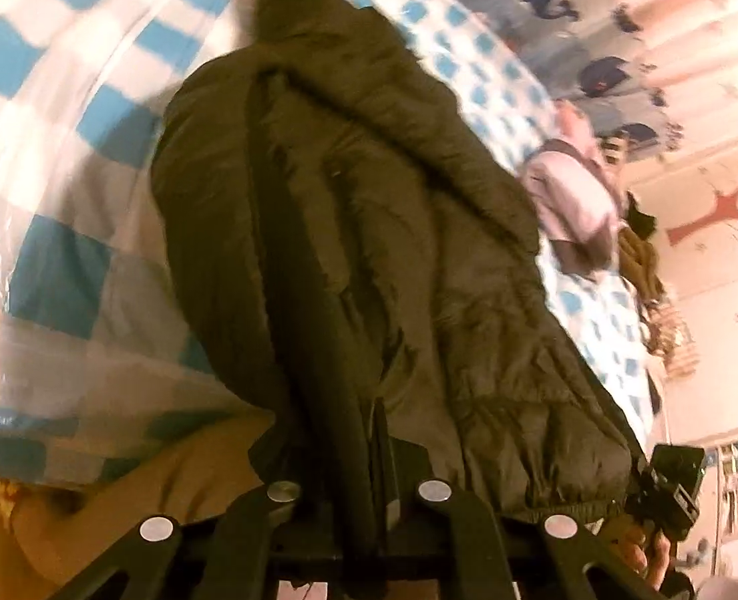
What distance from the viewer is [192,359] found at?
229mm

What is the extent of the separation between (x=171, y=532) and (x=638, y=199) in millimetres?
2284

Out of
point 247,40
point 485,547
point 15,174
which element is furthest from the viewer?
point 247,40

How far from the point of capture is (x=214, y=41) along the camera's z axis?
29.9 centimetres

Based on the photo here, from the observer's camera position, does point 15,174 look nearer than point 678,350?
Yes

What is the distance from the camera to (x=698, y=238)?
1.483 m

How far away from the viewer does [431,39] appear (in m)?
0.741

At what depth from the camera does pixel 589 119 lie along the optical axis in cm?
144.1

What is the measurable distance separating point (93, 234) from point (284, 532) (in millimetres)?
204

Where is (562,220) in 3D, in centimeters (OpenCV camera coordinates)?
(43.7, -18.0, 85.0)

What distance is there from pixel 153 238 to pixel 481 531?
0.750 ft

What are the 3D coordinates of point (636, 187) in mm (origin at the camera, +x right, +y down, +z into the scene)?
(1400, -588, 1775)

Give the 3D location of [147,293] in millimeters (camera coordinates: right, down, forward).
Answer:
(-127, -4, 215)

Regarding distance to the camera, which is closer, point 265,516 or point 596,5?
point 265,516

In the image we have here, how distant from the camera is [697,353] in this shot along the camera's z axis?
1.368 m

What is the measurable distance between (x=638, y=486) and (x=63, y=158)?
597 millimetres

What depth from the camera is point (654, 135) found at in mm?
1416

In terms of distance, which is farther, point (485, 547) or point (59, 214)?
point (59, 214)

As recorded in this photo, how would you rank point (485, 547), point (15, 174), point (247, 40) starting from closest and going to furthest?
point (485, 547), point (15, 174), point (247, 40)

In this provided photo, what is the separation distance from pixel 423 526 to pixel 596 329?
956 mm

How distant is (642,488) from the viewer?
35.8 cm

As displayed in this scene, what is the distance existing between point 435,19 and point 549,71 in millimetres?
677

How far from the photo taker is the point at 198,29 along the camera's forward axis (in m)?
0.287
